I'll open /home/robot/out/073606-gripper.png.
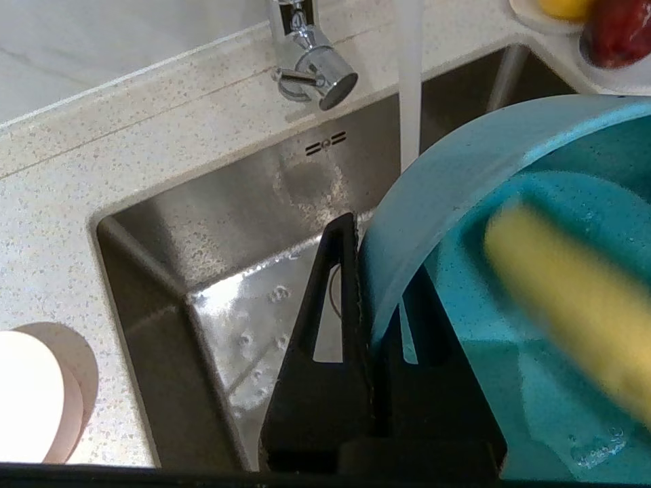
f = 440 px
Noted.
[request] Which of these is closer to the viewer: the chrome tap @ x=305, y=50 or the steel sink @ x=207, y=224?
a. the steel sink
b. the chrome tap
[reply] b
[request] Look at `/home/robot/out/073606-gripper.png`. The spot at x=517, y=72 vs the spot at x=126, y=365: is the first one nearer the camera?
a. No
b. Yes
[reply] a
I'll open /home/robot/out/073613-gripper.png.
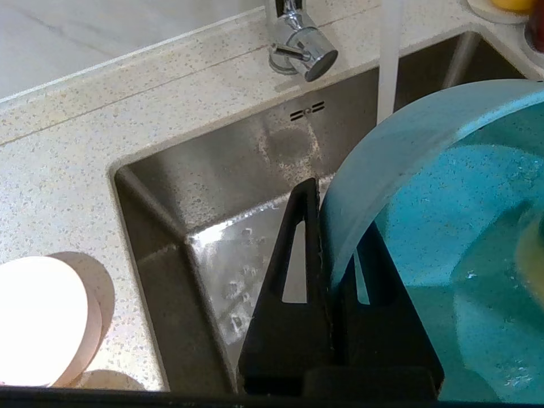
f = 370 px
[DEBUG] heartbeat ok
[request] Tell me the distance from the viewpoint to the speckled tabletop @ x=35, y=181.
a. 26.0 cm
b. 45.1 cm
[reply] b
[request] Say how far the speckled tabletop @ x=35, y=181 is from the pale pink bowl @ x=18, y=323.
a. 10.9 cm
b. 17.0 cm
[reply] b
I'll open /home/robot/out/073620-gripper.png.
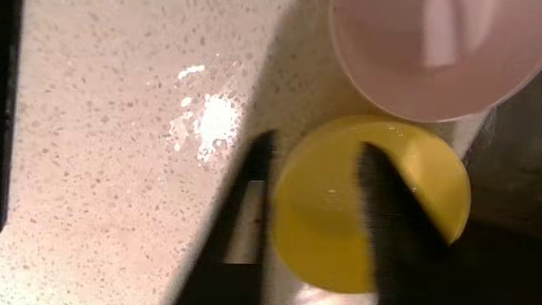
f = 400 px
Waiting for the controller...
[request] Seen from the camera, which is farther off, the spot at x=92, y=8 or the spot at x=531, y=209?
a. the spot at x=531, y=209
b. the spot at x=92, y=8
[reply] a
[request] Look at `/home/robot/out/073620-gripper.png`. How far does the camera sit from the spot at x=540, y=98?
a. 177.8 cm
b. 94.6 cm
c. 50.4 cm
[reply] c
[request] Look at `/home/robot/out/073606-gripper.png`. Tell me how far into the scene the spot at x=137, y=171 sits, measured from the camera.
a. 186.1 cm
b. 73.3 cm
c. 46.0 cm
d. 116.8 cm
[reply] c
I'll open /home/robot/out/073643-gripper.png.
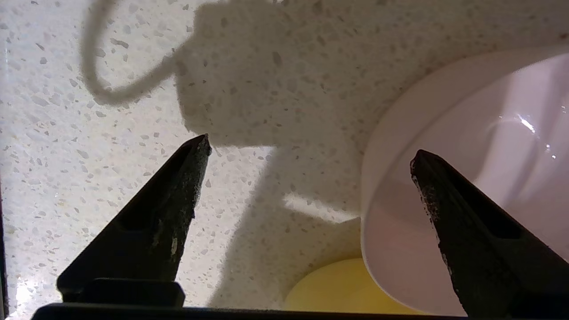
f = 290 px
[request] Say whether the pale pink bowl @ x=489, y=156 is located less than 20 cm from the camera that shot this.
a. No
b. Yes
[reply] b
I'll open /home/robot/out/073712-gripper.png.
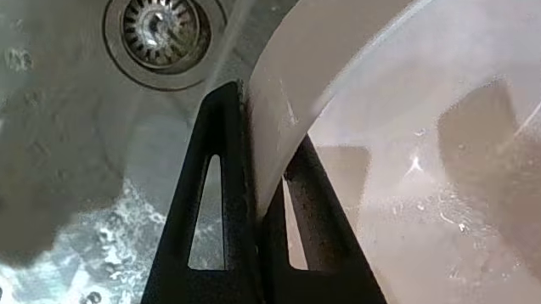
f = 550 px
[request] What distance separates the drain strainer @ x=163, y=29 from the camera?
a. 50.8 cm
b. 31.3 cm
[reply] a
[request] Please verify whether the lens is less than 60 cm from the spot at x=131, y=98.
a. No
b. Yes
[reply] b
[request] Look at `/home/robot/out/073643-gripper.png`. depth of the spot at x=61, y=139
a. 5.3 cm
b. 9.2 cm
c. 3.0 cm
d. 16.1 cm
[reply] d
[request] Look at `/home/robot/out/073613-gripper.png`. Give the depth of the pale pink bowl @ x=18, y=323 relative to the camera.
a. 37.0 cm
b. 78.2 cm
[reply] a
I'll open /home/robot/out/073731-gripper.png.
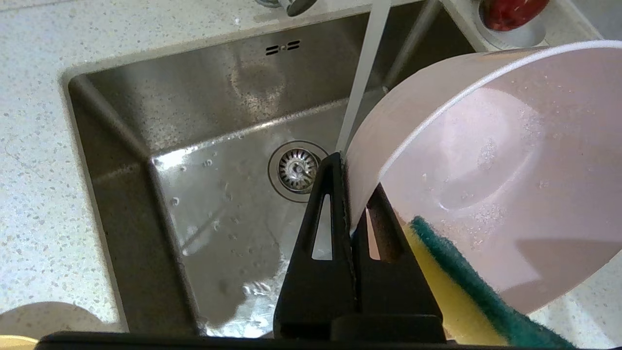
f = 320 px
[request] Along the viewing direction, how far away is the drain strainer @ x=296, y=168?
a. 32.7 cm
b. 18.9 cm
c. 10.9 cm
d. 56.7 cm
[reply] d
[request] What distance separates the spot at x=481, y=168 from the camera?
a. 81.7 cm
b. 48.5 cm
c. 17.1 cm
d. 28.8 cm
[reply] c
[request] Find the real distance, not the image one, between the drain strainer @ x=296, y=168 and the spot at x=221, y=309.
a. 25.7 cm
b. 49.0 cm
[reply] a
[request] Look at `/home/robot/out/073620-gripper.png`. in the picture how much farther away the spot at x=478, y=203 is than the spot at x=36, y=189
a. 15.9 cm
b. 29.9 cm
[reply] b
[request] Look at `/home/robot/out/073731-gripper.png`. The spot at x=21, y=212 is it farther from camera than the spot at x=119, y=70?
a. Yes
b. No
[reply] b
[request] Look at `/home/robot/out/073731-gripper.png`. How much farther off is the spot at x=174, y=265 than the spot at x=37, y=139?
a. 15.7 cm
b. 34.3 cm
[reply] a
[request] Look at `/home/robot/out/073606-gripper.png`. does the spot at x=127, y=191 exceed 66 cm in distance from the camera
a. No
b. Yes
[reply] a
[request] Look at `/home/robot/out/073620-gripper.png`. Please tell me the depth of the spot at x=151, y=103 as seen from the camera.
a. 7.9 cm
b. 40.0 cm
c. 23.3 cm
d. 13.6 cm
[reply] c
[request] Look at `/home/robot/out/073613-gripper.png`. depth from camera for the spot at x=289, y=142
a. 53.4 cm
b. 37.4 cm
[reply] a
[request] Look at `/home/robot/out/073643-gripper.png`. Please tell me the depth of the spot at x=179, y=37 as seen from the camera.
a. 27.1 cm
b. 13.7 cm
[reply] b
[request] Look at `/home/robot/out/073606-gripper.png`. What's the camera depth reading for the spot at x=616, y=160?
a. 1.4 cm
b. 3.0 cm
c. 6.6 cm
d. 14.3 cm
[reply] d
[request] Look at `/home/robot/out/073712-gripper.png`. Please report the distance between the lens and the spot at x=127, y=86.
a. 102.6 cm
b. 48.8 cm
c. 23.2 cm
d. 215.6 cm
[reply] b
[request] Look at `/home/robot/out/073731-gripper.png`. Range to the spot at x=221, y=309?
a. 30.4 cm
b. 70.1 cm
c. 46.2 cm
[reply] c
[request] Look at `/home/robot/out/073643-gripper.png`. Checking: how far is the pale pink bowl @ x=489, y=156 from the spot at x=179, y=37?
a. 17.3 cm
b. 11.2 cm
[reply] a
